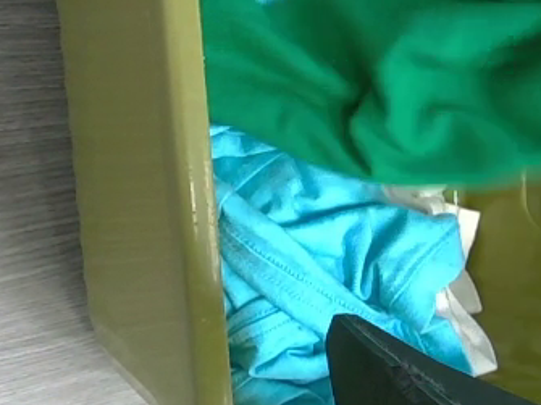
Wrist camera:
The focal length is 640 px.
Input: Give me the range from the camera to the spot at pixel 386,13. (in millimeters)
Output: 270mm.
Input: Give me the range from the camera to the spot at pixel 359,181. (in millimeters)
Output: 284mm.
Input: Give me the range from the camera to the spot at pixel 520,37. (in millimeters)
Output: 272mm.
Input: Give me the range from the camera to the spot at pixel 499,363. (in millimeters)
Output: 340mm.
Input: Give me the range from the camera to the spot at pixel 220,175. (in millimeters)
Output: 260mm.
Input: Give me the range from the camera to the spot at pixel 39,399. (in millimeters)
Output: 287mm.
